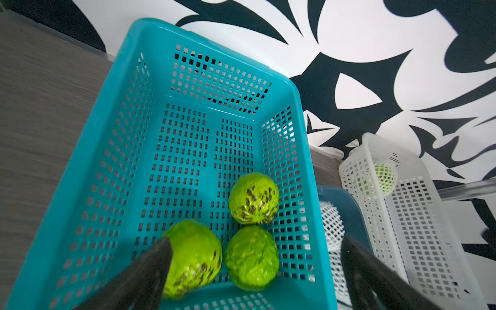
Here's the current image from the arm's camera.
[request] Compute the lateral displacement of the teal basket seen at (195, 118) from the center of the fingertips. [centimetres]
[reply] Close to 10.3 centimetres to the left.
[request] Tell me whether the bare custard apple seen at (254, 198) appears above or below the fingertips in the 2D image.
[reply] In the 2D image, the bare custard apple seen at (254, 198) is above the fingertips.
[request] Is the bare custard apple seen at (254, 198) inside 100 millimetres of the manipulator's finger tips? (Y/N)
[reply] N
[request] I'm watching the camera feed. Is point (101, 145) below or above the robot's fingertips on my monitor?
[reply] Point (101, 145) appears above the robot's fingertips in the picture.
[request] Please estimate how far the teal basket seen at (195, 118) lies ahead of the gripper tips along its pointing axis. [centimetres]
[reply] The teal basket seen at (195, 118): 24.1 centimetres.
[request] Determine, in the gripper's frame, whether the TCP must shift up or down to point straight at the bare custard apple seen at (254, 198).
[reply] You'd move down.
